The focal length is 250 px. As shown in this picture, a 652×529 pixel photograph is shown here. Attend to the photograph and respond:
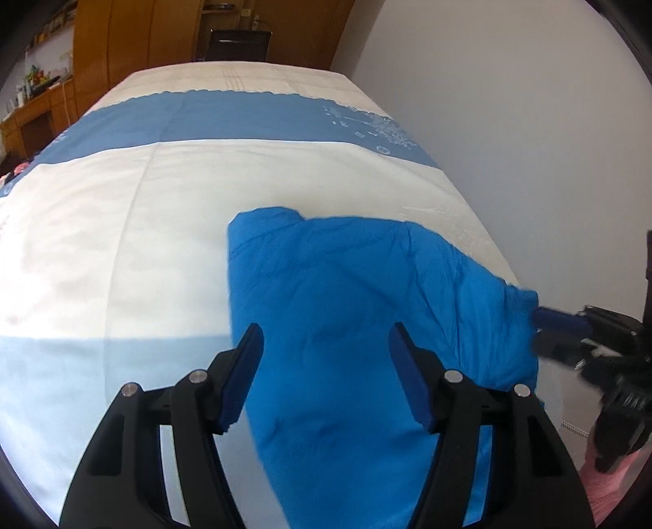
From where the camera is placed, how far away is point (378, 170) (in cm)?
45.2

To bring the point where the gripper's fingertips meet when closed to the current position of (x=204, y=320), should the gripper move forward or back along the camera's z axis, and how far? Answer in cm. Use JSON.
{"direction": "forward", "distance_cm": 8.4}

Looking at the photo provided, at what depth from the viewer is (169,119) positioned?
0.38 m

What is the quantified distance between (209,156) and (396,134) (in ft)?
1.68

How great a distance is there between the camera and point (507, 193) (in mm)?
791

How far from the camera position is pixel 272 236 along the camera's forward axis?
0.21 m

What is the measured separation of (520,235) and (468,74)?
2.617ft

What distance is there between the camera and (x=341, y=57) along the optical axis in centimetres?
180.4

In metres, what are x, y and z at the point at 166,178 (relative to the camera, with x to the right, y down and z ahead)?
(-0.236, -0.130, 0.294)

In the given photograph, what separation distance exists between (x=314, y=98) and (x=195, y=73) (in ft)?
1.51

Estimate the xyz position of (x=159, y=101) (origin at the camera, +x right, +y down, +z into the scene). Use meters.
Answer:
(-0.426, -0.422, 0.420)

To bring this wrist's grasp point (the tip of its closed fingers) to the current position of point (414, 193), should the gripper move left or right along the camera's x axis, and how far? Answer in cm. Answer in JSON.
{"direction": "right", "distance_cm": 16.7}

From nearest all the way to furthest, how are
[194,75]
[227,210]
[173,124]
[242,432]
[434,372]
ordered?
[434,372], [242,432], [227,210], [173,124], [194,75]

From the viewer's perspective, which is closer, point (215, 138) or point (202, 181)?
point (202, 181)

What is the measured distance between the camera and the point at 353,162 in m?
0.44

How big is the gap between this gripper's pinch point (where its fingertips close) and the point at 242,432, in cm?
13.5

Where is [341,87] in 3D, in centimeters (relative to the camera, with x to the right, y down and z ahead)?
(5.4, -69.9, 78.6)

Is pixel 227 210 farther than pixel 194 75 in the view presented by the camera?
No

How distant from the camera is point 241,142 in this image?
0.39 metres

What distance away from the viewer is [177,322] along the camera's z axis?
204 millimetres

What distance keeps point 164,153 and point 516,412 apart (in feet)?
1.61

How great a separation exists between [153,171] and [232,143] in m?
0.15

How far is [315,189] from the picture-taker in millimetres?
363

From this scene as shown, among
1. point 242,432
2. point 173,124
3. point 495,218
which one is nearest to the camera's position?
point 242,432

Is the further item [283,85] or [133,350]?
[283,85]

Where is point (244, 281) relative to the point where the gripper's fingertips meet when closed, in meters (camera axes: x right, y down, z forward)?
(-0.065, -0.024, 0.060)

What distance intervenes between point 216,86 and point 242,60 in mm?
1101
